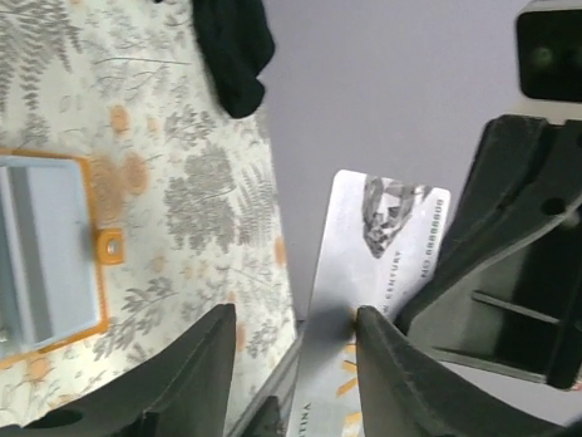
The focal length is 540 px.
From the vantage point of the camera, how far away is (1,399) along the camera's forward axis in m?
0.250

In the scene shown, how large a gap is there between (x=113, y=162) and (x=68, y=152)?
4.5 cm

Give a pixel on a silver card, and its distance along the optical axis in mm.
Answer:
[374,248], 145 mm

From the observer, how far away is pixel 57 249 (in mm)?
282

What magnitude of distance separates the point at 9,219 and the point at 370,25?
21.65 inches

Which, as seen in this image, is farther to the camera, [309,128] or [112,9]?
[309,128]

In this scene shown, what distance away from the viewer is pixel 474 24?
65.9cm

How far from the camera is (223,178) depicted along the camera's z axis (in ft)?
1.776

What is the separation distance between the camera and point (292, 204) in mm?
751

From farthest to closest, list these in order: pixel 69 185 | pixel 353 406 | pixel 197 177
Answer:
1. pixel 197 177
2. pixel 69 185
3. pixel 353 406

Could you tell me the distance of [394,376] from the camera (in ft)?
0.302

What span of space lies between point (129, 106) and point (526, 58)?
26.5 cm

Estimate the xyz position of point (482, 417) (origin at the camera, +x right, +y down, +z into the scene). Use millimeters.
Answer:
(26, 27, 72)

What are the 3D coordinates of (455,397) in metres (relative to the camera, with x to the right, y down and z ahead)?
(0.026, 0.028, 0.081)

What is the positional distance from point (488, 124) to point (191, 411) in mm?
188

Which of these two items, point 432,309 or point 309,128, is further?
point 309,128

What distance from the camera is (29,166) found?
270mm

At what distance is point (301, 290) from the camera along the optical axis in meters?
0.771
